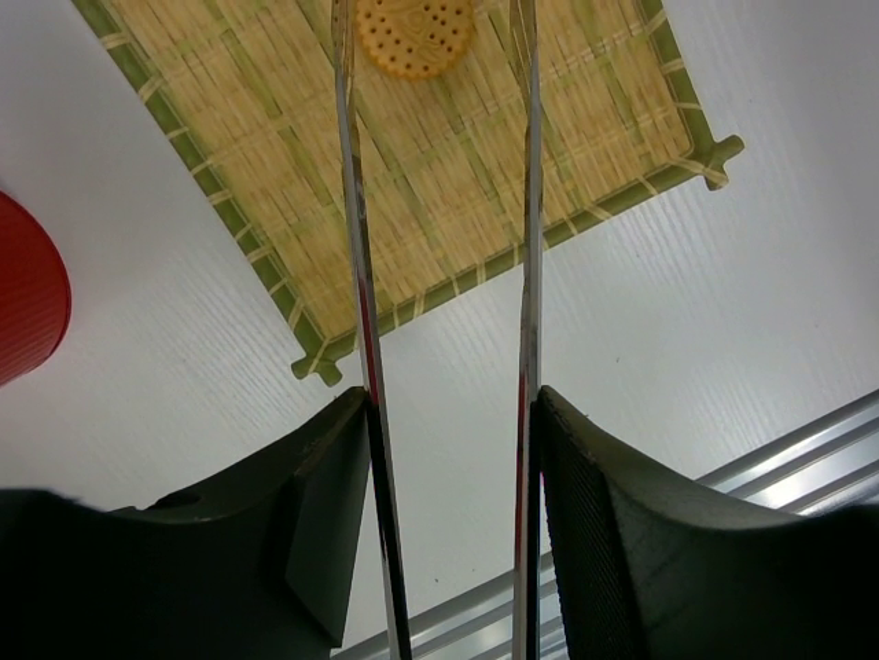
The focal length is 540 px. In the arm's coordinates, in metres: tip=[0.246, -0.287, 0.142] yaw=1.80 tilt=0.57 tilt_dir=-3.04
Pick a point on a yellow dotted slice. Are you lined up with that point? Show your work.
Yellow dotted slice: at (409, 37)
Spot straight below the gripper: (432, 298)
Offset right in the image ~ -0.008 m
Offset up in the image ~ 0.112 m
Image right, in the arm's axes = (cos(yaw), sin(yaw)) = (cos(1.80), sin(1.80)) = (-0.227, 0.974)
Image up, in the arm's axes = (-sin(yaw), cos(yaw)) = (-0.974, -0.227)
Move = offset right * image right + offset up * image up = -0.008 * (-0.227, 0.974) + 0.112 * (-0.974, -0.227) = (-0.107, -0.033) m
Target = tip + move = (0.246, -0.287) + (-0.107, -0.033) = (0.139, -0.320) m
Length of the move = sqrt((-0.107)**2 + (-0.033)**2) = 0.112 m
Lined up (within 0.02 m)? 0.112 >= 0.02, so no
